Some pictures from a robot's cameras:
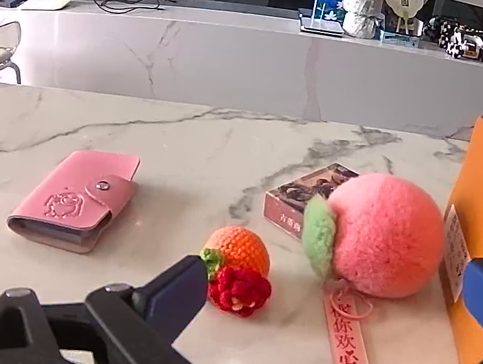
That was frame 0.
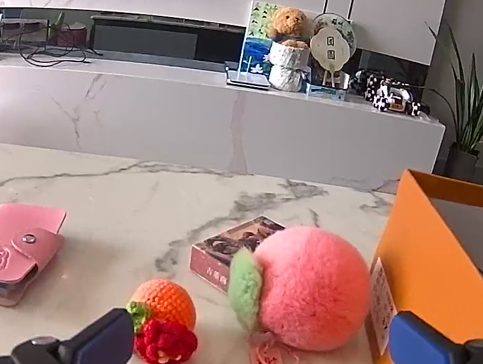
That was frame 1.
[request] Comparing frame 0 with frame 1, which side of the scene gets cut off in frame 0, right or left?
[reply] right
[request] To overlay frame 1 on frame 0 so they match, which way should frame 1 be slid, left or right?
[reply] right
